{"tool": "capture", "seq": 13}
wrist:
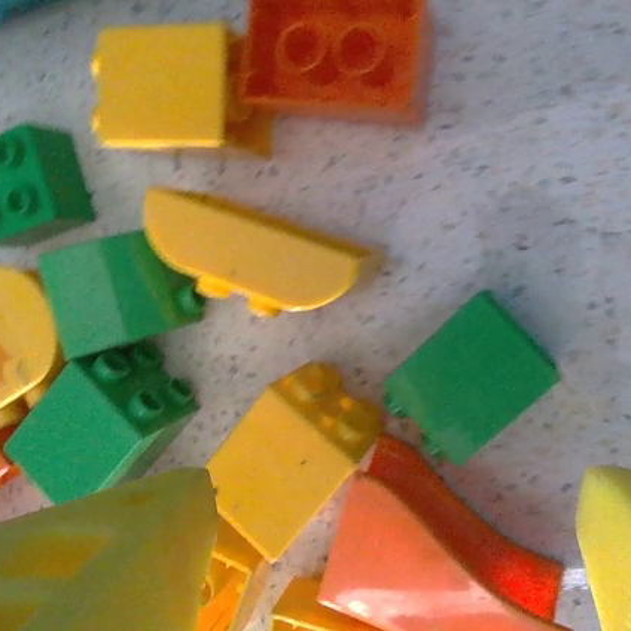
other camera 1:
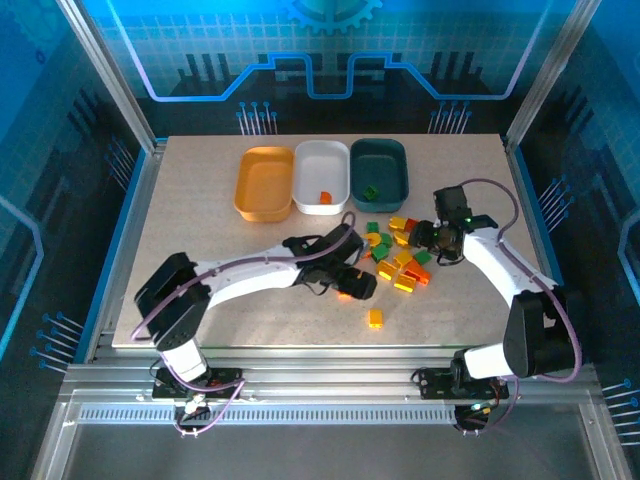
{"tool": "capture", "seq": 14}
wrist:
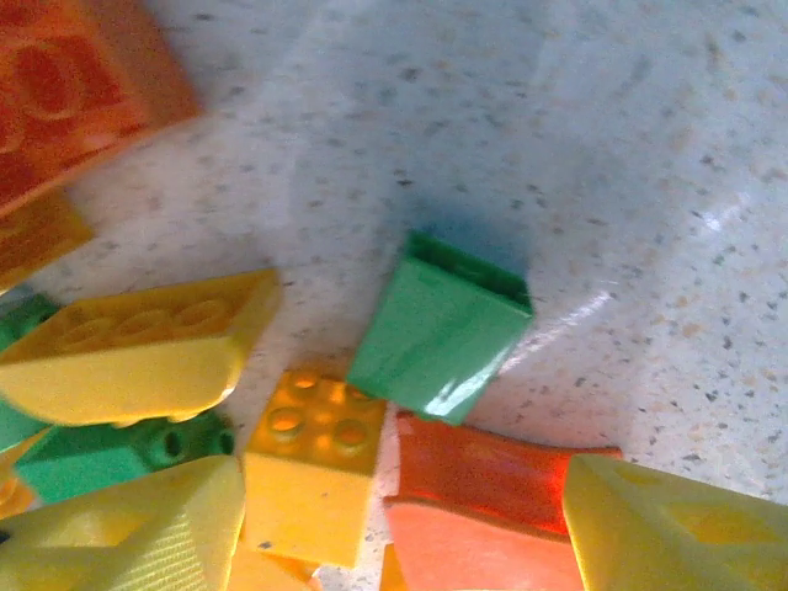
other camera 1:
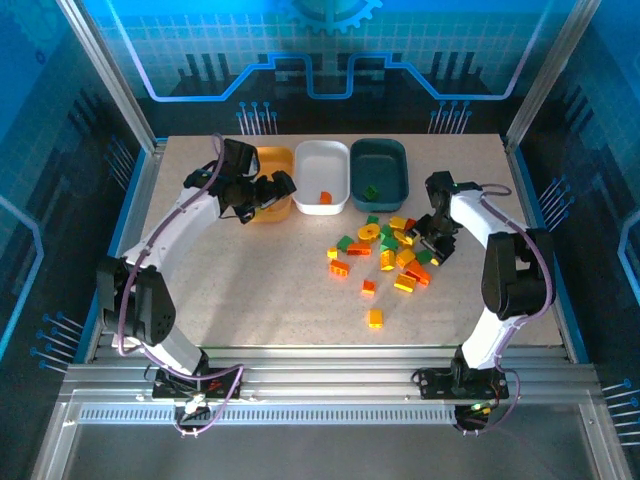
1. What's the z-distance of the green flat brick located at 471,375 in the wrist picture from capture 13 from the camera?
15.7cm
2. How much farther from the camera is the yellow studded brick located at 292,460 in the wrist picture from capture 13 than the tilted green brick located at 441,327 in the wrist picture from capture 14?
4.5cm
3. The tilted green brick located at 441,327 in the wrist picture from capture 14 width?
3.1cm
